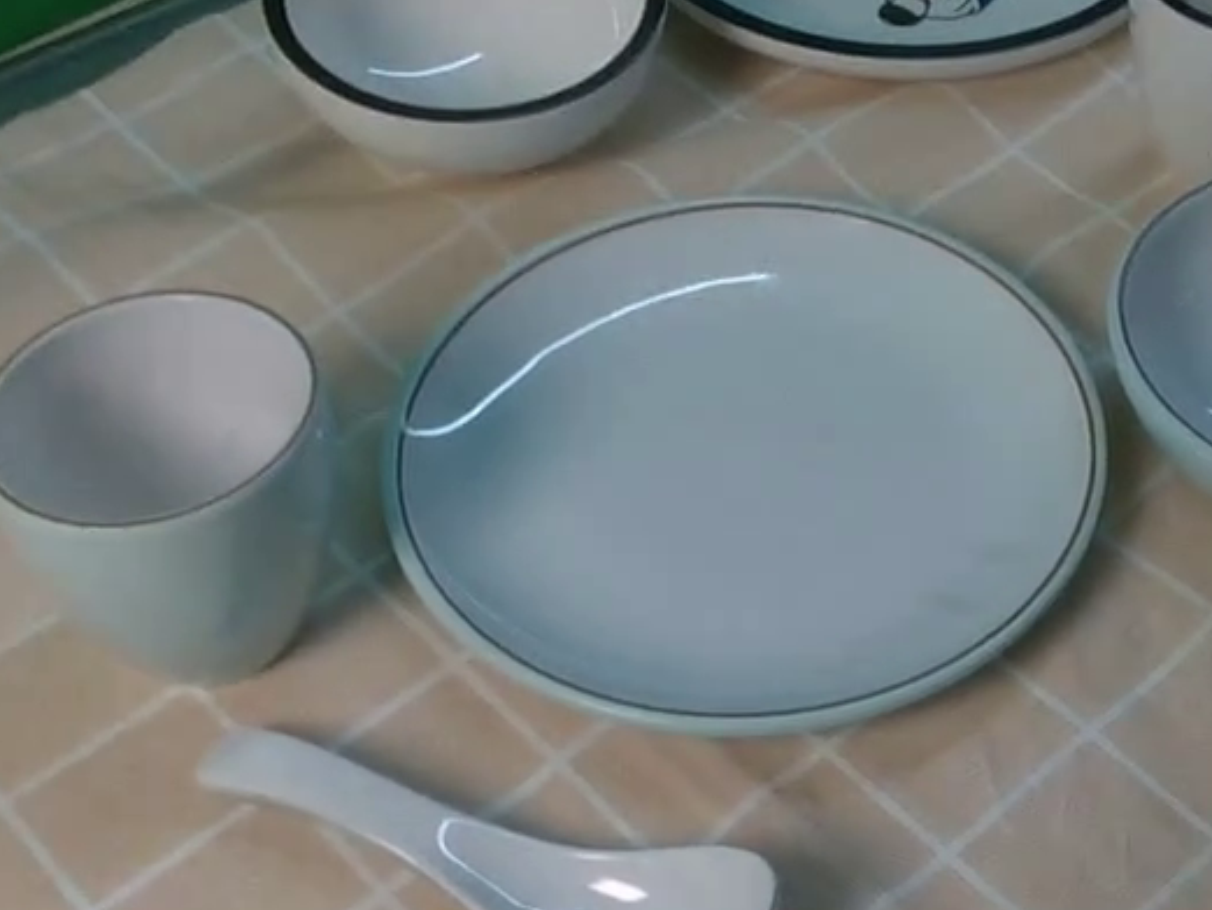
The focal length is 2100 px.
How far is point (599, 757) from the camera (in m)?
0.482
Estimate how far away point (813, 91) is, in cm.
65.5
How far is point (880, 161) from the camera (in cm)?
63.2
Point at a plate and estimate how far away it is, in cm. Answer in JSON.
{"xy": [752, 443], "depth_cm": 54.4}
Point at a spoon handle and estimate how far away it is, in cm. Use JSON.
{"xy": [268, 769], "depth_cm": 46.5}
